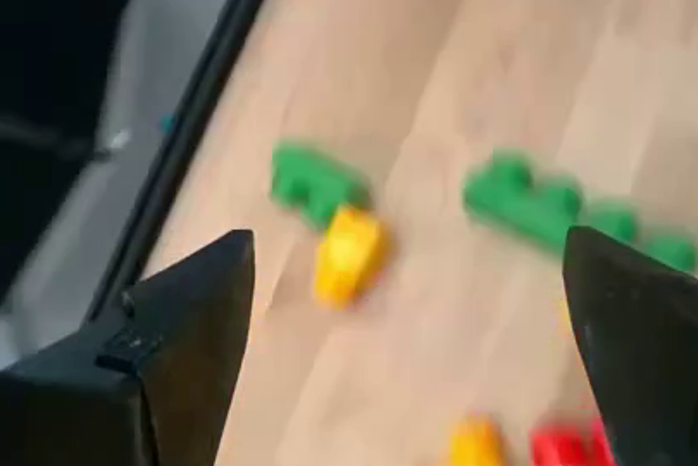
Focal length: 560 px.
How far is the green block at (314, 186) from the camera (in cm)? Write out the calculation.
Real span ≈ 4.2 cm
Edges: (298, 211), (332, 159)
Span in the image = √((332 - 298)² + (211 - 159)²) = 62 px
Distance from the camera = focal length × real span / span in the image = 560 × 4.2 / 62 = 37.9 cm
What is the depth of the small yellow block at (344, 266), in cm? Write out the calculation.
Real span ≈ 6.2 cm
Edges: (326, 304), (370, 216)
Span in the image = √((370 - 326)² + (304 - 216)²) = 98 px
Distance from the camera = focal length × real span / span in the image = 560 × 6.2 / 98 = 35.4 cm
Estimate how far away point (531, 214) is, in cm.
31.1
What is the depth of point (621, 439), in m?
0.083
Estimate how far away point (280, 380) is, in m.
0.377
